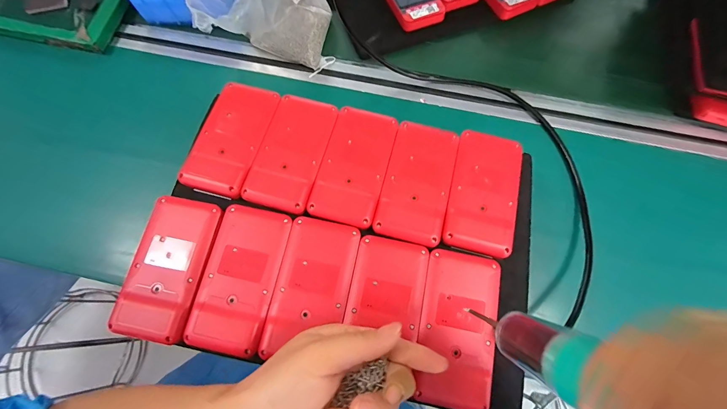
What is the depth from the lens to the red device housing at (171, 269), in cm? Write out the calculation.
Edges: (186, 199), (142, 339)
True size across the line of sight ≈ 12.6 cm
Size in the image = √((186 - 142)² + (339 - 199)²) = 147 px
Focal length ≈ 320 px
Depth = focal length × true size / size in the image = 320 × 12.6 / 147 = 27.4 cm
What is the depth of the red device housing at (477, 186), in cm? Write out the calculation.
Edges: (495, 136), (474, 252)
True size across the line of sight ≈ 11.1 cm
Size in the image = √((495 - 474)² + (252 - 136)²) = 118 px
Depth = focal length × true size / size in the image = 320 × 11.1 / 118 = 30.1 cm
